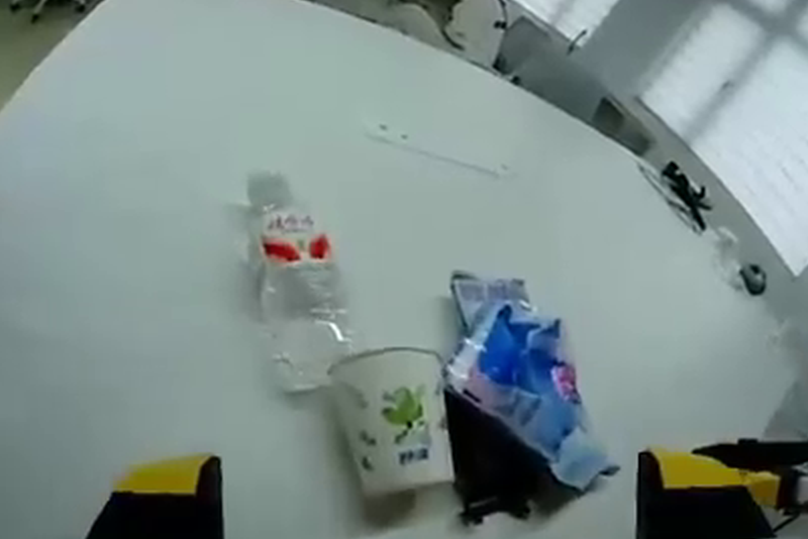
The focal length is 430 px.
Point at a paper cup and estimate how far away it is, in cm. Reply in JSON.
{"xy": [386, 390], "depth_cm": 23.3}
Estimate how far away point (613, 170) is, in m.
1.189
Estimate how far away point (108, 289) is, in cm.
23.1
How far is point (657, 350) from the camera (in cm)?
57.9
